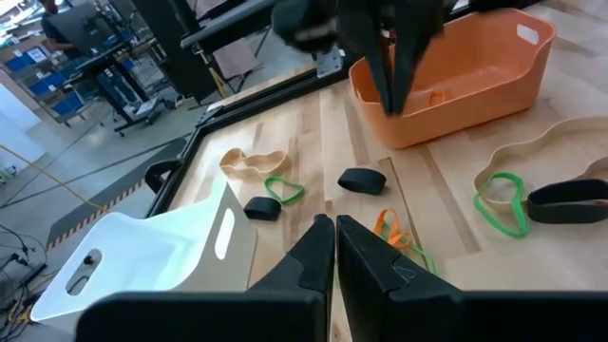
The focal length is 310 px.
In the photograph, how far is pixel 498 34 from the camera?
0.384 metres

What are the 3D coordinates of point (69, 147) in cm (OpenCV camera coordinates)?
(-368.4, -40.6, 474.1)

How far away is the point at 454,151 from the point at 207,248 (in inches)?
10.77

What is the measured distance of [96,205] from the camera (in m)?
2.806

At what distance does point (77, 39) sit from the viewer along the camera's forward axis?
3314 millimetres

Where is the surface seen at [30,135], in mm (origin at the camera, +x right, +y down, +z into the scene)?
(-4261, -594, 4708)

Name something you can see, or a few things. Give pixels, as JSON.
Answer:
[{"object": "black band", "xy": [361, 179]}]

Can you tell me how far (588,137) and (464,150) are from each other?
104mm

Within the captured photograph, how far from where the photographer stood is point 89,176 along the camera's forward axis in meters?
3.491

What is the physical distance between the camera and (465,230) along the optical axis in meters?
0.263

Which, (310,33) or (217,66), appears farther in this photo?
(217,66)

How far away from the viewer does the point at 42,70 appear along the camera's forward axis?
181.59 inches

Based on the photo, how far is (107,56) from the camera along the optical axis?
3.515 metres

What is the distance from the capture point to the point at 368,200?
33.6 cm

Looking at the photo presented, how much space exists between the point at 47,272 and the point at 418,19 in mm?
2994

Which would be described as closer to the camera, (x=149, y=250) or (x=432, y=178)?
(x=432, y=178)

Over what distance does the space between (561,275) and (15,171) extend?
6.499m

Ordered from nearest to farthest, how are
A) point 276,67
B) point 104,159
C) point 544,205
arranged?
point 544,205 → point 276,67 → point 104,159
